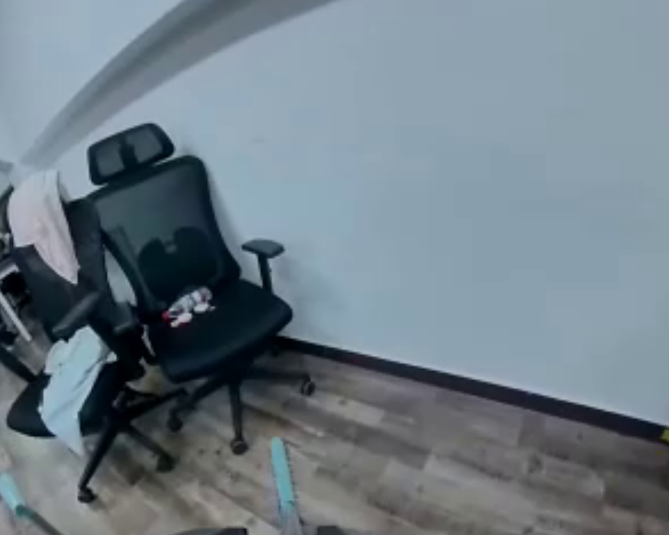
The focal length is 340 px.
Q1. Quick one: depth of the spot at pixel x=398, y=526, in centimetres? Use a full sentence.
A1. From where the picture was taken, the spot at pixel x=398, y=526 is about 81.7 cm away.

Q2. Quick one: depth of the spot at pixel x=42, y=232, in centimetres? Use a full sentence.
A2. From where the picture was taken, the spot at pixel x=42, y=232 is about 105.8 cm away.

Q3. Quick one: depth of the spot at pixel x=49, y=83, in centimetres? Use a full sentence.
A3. From where the picture was taken, the spot at pixel x=49, y=83 is about 141.5 cm away.

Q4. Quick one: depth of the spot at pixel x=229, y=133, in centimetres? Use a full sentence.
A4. From where the picture was taken, the spot at pixel x=229, y=133 is about 128.2 cm away.

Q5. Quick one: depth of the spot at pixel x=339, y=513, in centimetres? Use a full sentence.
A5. From where the picture was taken, the spot at pixel x=339, y=513 is about 88.2 cm away.

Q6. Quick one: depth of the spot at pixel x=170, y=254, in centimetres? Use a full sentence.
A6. From where the picture was taken, the spot at pixel x=170, y=254 is about 132.7 cm away.

